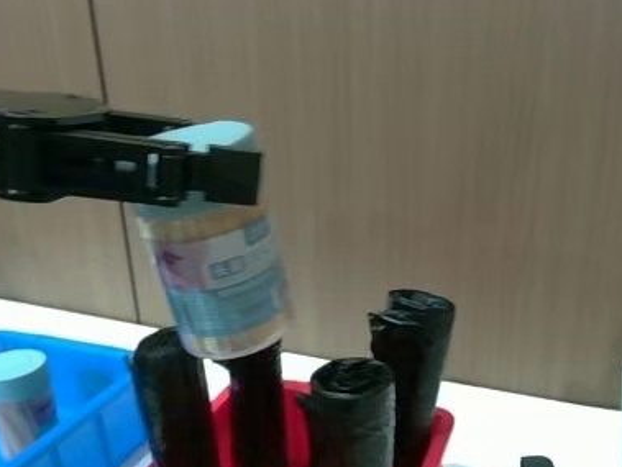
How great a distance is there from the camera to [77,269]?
79.9 centimetres

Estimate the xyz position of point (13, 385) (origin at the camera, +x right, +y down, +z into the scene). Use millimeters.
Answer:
(-225, 117, 506)

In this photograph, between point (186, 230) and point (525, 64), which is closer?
point (186, 230)

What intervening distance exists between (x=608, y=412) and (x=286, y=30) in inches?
18.01

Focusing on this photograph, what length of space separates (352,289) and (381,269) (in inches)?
1.58

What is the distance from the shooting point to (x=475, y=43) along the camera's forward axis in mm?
531

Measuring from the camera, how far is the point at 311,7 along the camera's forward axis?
0.584 meters

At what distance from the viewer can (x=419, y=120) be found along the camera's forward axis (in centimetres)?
56.9

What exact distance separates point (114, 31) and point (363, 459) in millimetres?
524

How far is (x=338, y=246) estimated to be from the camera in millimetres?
641

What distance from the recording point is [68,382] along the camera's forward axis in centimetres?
59.6

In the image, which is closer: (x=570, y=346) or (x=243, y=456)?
(x=243, y=456)

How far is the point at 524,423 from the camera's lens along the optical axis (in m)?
0.556

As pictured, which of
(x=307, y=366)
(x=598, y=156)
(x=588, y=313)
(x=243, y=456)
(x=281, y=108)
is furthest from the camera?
(x=307, y=366)

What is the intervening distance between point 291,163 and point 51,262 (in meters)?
0.359

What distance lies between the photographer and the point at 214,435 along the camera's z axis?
1.287 ft

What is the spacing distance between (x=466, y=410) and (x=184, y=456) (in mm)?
303

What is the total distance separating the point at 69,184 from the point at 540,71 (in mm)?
422

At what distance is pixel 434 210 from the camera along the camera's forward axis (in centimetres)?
58.7

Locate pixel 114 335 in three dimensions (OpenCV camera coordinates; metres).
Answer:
(-0.225, 0.118, 0.761)

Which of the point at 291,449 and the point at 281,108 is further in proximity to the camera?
the point at 281,108

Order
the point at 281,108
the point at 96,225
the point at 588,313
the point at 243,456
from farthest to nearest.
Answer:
the point at 96,225 > the point at 281,108 > the point at 588,313 > the point at 243,456

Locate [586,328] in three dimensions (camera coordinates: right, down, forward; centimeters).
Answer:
(24.8, 8.5, 55.6)
